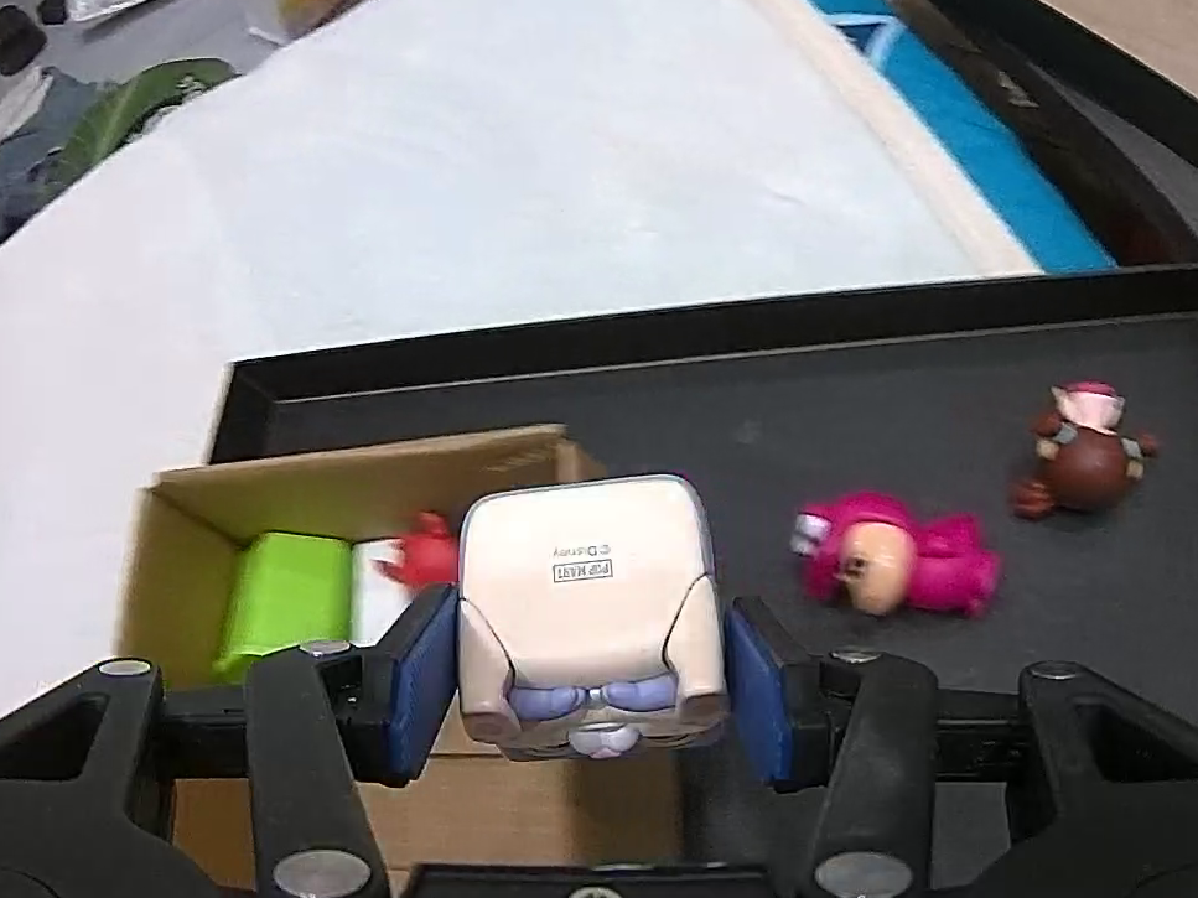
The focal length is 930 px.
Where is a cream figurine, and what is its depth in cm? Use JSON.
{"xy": [589, 606], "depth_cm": 13.0}
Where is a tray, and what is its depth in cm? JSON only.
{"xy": [756, 414], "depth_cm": 35.2}
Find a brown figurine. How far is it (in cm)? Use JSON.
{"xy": [1084, 451], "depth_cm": 28.2}
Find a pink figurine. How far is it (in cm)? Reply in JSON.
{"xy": [898, 562], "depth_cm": 28.1}
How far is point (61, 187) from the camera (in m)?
1.274
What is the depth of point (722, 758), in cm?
29.9
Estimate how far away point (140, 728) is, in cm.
7.5
